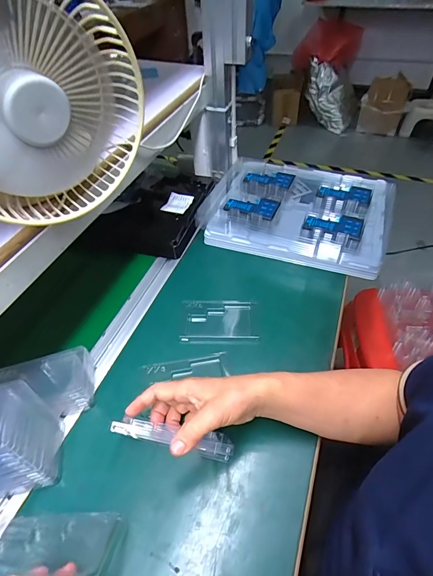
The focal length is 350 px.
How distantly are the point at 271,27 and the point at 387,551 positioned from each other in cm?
267.2

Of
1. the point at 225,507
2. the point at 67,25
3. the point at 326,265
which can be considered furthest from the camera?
the point at 326,265

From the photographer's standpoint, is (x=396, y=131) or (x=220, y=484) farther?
(x=396, y=131)

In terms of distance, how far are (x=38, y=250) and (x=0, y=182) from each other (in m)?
0.100

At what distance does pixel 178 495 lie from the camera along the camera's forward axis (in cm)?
38.7

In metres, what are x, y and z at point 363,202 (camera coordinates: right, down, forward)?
(0.274, -0.158, 0.642)

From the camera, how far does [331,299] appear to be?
1.942 feet

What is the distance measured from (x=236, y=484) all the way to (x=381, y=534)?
6.94 inches

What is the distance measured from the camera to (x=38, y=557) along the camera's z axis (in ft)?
1.073

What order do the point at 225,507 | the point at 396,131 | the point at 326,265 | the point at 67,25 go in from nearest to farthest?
the point at 67,25 < the point at 225,507 < the point at 326,265 < the point at 396,131

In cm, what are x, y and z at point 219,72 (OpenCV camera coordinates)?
(0.5, -40.1, 64.2)

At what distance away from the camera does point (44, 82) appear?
0.279 m

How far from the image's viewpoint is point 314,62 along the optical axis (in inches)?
84.79

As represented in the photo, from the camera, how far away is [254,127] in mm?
2539

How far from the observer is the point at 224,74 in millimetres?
648

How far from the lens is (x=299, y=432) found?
16.60 inches

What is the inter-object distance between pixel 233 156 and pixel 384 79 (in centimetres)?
164.6

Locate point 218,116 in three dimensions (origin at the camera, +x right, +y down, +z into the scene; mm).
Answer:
(5, -349, 702)

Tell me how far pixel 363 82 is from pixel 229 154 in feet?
6.780

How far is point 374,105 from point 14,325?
2.193 m

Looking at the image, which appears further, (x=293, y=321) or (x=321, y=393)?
(x=293, y=321)

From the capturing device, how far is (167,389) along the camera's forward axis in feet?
1.284
